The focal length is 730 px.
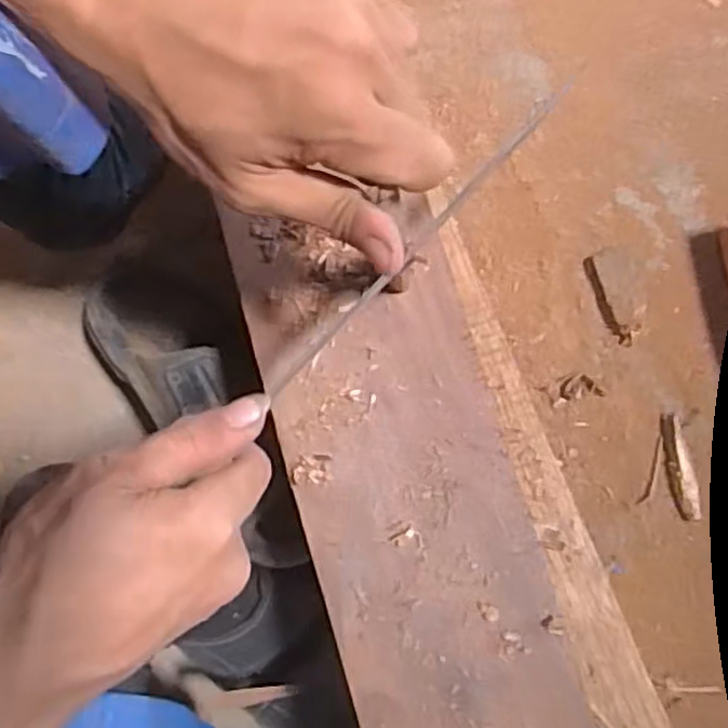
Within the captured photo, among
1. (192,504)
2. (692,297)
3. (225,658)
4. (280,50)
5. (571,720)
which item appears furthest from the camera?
(692,297)

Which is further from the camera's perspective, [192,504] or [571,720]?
[571,720]

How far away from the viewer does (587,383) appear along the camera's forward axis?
0.58 m

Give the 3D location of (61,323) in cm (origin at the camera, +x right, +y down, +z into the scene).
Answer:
(-25.2, -3.4, 60.8)

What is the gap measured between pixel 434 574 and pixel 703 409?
1.075 ft

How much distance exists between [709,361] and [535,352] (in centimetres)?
14.0

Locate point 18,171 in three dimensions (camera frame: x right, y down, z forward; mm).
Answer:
(-161, -90, 341)

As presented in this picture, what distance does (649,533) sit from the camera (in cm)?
57.0

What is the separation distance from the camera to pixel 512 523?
14.87 inches

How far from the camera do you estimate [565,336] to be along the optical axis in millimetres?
592

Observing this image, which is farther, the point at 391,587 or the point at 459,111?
the point at 459,111

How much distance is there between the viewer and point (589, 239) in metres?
0.61

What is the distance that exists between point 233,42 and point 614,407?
1.462 ft

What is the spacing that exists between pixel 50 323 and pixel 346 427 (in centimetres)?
34.1

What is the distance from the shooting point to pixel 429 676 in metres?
0.37

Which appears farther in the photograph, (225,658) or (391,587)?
(225,658)

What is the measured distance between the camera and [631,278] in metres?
0.60

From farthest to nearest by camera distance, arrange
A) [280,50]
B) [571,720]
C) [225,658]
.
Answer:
[225,658], [571,720], [280,50]

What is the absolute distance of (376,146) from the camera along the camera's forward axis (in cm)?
24.1

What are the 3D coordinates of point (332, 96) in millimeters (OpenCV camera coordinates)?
(-10, -84, 229)

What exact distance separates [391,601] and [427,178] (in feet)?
0.72

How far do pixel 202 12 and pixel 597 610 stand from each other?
0.38m

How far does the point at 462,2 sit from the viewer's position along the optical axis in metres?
0.64
